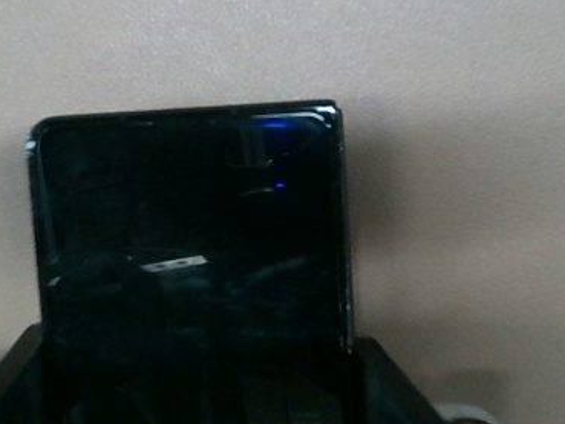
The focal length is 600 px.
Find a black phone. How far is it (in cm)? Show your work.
Pixel: (192, 225)
Opposite edges: (41, 309), (351, 291)
Size in the image = sqrt((351 - 41)^2 + (309 - 291)^2) = 311 px
True size: about 6.7 cm
Distance = focal length * true size / size in the image = 600 * 6.7 / 311 = 12.9 cm
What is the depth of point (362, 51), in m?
0.135
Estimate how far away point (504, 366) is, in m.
0.140
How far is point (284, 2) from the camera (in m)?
0.136
